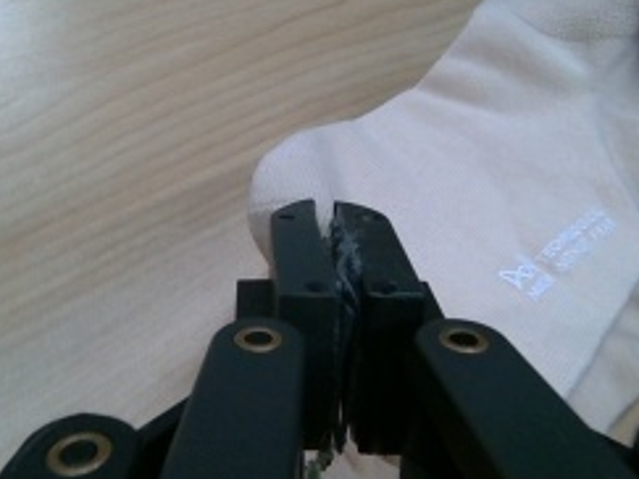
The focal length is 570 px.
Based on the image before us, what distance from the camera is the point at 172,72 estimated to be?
0.21 metres

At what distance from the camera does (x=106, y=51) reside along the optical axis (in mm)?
205

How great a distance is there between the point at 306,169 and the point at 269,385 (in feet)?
0.23

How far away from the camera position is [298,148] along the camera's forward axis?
129 mm

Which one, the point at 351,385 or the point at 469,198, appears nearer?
the point at 351,385

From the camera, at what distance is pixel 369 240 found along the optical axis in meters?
0.10

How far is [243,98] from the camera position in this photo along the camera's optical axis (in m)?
0.21

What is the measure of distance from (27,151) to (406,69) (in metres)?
0.16

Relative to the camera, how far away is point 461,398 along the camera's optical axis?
6.5 centimetres

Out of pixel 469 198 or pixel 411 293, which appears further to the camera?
pixel 469 198

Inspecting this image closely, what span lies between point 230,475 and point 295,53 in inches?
8.20

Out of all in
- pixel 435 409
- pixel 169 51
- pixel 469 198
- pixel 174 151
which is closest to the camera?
pixel 435 409

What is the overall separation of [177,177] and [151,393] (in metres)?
0.07

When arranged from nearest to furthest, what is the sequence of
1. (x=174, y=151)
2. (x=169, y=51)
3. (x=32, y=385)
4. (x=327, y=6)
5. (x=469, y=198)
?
(x=32, y=385)
(x=469, y=198)
(x=174, y=151)
(x=169, y=51)
(x=327, y=6)

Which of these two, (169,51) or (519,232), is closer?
(519,232)

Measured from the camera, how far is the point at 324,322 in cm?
8.1

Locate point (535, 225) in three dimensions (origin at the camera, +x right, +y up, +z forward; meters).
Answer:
(0.055, 0.004, 0.152)

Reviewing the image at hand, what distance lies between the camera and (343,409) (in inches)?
3.42

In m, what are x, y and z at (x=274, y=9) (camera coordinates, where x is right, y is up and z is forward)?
(-0.020, 0.101, 0.249)

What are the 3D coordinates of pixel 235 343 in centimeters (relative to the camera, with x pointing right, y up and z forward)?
(-1.1, -1.3, 7.3)

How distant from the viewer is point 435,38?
0.892ft

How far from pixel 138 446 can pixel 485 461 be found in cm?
3.5

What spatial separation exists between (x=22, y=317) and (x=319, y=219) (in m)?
0.09
